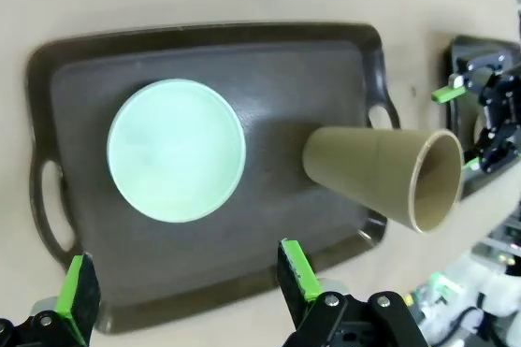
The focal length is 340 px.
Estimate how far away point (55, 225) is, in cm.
29.5
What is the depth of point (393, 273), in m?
0.476
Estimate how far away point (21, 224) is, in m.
0.289
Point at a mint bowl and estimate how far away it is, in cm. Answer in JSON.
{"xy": [176, 150], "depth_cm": 31.9}
